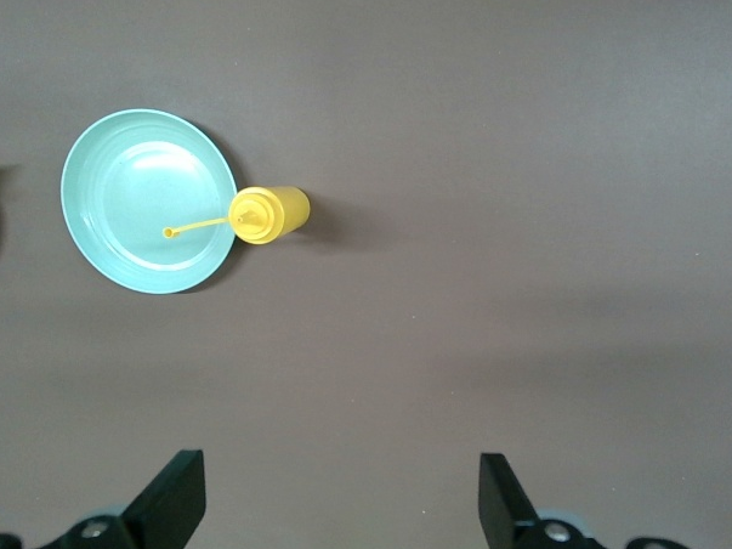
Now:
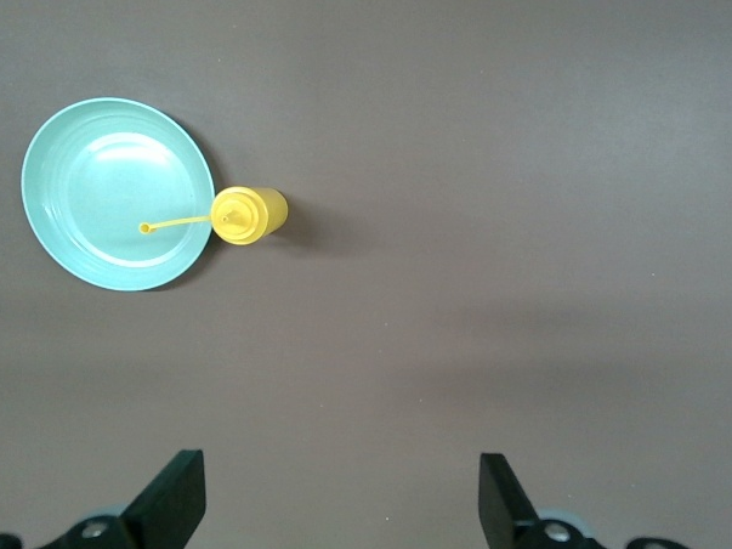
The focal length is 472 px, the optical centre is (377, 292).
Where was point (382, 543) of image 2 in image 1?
[420, 536]
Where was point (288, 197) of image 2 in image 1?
[309, 194]
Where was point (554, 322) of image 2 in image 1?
[589, 309]
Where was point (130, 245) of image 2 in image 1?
[162, 250]
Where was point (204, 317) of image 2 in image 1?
[235, 316]
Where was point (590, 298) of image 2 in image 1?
[627, 282]
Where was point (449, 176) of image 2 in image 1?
[471, 163]
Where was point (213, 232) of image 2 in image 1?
[235, 233]
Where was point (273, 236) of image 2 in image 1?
[297, 233]
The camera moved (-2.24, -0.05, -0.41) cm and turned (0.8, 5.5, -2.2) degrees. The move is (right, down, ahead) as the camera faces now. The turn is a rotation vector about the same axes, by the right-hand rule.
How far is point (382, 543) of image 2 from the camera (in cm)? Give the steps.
Same point in image 1: (420, 536)
Lens distortion: small
With the camera's turn undone = (420, 536) rotated by (-0.8, -5.5, 2.2) degrees = (365, 544)
Parallax in x = 365 − 382 = -17 px
Pixels from centre = 365 − 377 = -12 px
Depth = (focal length × move right − pixels from centre × move ahead) ÷ parallax = (472 × (-2.24) − (-12) × (-0.41)) ÷ (-17) = (-1057.28 − 4.92) ÷ (-17) = -1062.2 ÷ (-17) = 62.5 cm
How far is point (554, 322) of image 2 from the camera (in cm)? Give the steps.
Same point in image 1: (589, 309)
Lens distortion: small
With the camera's turn undone = (589, 309) rotated by (-0.8, -5.5, 2.2) degrees = (536, 322)
Parallax in x = 536 − 554 = -18 px
Pixels from centre = 536 − 377 = 159 px
Depth = (focal length × move right − pixels from centre × move ahead) ÷ parallax = (472 × (-2.24) − 159 × (-0.41)) ÷ (-18) = (-1057.28 − (-65.19)) ÷ (-18) = -992.09 ÷ (-18) = 55.1 cm
